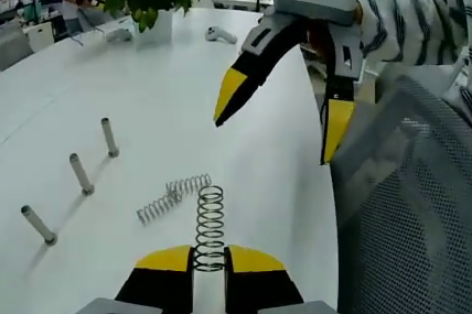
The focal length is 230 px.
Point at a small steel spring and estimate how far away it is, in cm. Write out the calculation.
Pixel: (189, 185)
Opposite edges: (167, 191), (211, 180)
Apparent span = √((211 - 167)² + (191 - 180)²) = 45 px
Physical span ≈ 5.5 cm
Depth = focal length · physical span / apparent span = 230 · 5.5 / 45 = 28.1 cm
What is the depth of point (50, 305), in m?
0.138
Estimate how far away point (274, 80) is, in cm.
53.4
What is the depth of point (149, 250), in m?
0.206
